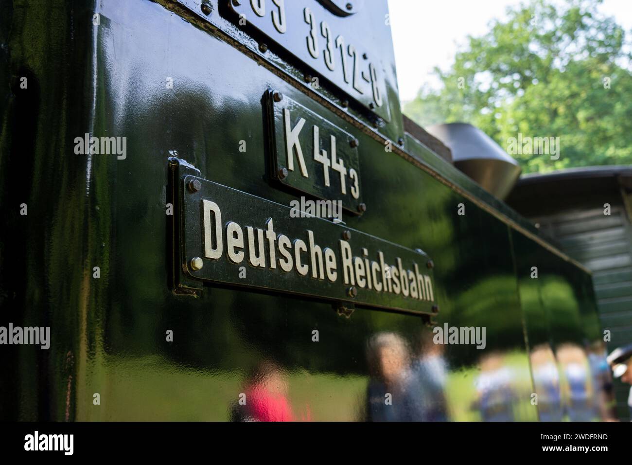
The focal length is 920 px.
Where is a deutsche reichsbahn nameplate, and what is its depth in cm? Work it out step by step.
Pixel: (294, 253)
Endpoints: (183, 221), (433, 291)
Size in the image = √((433 - 183)² + (291 - 221)²) = 260 px
Physical size ≈ 40.4 cm
Depth = focal length × physical size / size in the image = 920 × 40.4 / 260 = 143.0 cm
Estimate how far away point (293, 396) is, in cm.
142.7
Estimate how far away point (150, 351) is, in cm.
120.9
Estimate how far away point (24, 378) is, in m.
1.12
